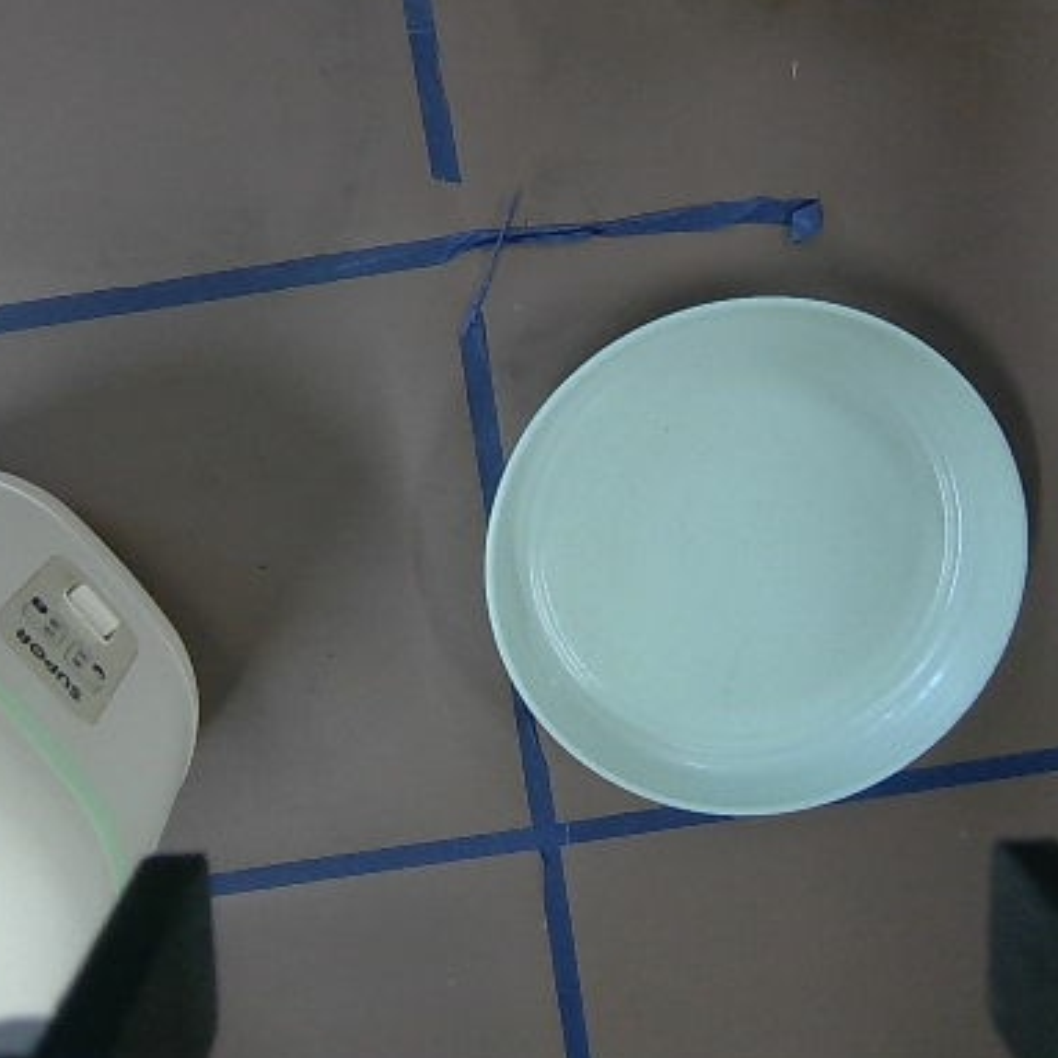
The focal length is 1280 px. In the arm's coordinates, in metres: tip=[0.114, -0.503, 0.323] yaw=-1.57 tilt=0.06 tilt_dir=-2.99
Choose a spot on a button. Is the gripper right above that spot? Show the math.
Button: at (84, 598)
Going straight down, the gripper lands at: (526, 448)
Error right in the image ≈ -0.144 m
Error up in the image ≈ -0.038 m
Image right, in the arm's axes = (cos(yaw), sin(yaw)) = (cos(-1.57), sin(-1.57)) = (0.001, -1.000)
Image up, in the arm's axes = (-sin(yaw), cos(yaw)) = (1.000, 0.001)
Move = error right * image right + error up * image up = -0.144 * (0.001, -1.000) + (-0.038) * (1.000, 0.001) = (-0.038, 0.144) m
Goal = tip + move = (0.114, -0.503) + (-0.038, 0.144) = (0.076, -0.359) m
Length of the move = sqrt((-0.038)^2 + 0.144^2) = 0.149 m
Lined up (within 0.02 m)? 0.149 >= 0.02, so no
